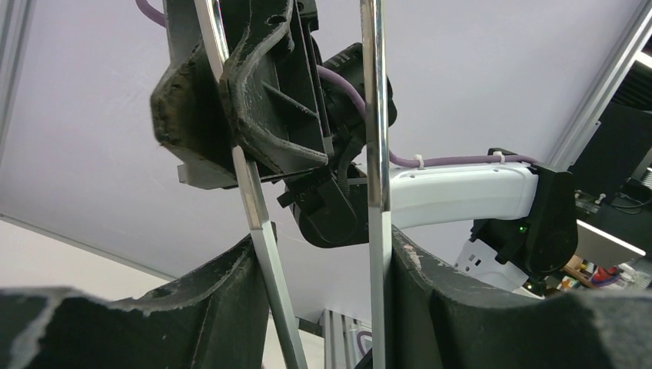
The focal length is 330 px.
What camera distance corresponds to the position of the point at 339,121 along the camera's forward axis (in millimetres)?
253

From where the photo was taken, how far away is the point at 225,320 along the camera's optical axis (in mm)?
73

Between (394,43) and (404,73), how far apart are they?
0.057 m

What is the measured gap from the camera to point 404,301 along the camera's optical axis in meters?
0.093

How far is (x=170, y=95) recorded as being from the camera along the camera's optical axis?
0.292ft

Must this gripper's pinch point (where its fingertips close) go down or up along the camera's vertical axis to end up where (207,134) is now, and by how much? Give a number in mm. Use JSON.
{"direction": "up", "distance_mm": 34}

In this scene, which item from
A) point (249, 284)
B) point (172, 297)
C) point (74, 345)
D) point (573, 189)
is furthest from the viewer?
point (573, 189)

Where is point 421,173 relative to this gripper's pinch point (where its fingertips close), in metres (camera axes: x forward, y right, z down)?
(0.161, 0.086, -0.030)

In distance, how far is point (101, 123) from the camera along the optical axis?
2.063ft

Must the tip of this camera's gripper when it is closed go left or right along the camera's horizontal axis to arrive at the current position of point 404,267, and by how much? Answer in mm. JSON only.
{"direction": "right", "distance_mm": 22}

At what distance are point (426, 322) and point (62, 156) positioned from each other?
790mm

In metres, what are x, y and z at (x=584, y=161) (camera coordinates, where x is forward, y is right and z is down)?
(0.773, 0.595, -0.056)

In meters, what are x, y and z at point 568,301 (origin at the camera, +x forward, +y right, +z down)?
(0.035, 0.025, 0.012)

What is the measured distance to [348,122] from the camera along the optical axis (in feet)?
0.842

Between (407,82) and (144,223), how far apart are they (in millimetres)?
595

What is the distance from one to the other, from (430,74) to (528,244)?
0.381m

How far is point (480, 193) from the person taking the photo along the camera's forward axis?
325 mm

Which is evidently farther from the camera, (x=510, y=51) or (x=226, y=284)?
(x=510, y=51)

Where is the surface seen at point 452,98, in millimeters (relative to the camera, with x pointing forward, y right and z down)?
(635, 232, -168)

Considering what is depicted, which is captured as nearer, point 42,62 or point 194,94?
point 194,94

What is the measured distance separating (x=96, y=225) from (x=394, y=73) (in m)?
0.668

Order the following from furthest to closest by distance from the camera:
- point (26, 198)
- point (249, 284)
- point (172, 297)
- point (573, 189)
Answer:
1. point (26, 198)
2. point (573, 189)
3. point (249, 284)
4. point (172, 297)

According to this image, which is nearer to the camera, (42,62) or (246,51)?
(246,51)

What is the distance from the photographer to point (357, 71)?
0.247 m

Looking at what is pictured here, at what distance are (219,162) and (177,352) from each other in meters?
0.064

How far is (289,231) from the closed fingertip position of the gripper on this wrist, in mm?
557

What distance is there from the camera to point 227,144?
110 millimetres
